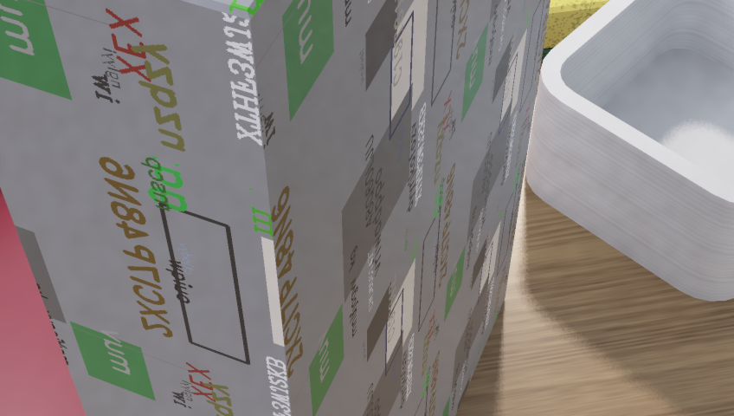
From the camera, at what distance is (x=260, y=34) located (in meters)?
0.15

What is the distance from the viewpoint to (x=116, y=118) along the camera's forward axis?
0.18 metres

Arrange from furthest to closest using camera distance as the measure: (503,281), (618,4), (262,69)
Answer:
(618,4)
(503,281)
(262,69)

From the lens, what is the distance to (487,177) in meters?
0.36

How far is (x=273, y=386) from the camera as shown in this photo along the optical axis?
0.730 feet

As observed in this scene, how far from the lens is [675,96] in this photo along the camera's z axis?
1.863 feet

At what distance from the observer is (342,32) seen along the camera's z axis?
0.612 feet

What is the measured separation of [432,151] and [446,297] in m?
0.09

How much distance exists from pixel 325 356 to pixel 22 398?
10.37 inches

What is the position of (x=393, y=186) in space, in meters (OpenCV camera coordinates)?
(0.006, -0.004, 0.250)

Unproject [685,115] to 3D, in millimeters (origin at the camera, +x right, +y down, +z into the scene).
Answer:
(149, -43, 560)

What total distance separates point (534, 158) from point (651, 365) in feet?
0.34

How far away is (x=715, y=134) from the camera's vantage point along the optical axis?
1.812 feet

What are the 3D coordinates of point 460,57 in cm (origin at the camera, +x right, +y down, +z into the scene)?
(2.2, -3.4, 27.4)

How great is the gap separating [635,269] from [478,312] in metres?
0.11

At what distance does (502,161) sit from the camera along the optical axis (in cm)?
38.0

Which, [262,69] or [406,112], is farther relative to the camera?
[406,112]

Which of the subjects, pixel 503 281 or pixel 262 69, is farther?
pixel 503 281

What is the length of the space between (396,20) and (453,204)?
11.3 centimetres

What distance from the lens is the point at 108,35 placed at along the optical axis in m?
0.16

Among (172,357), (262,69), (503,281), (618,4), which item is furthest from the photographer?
(618,4)

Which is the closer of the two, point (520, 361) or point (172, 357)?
point (172, 357)

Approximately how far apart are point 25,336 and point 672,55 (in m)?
0.33
